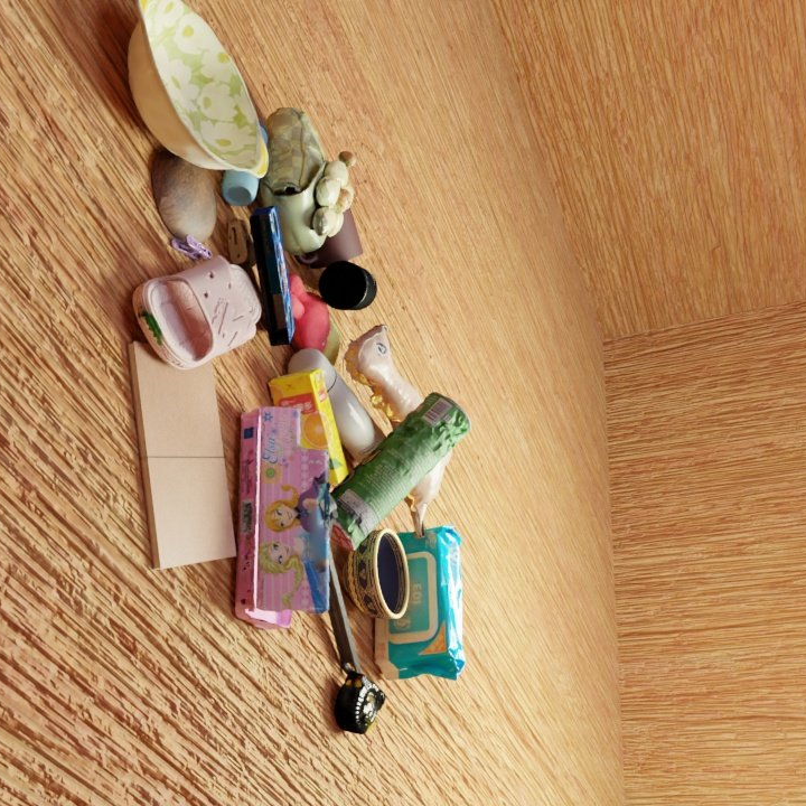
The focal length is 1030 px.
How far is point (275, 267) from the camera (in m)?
1.164
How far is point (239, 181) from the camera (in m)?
1.181
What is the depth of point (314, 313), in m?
1.262
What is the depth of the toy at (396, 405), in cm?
133.5
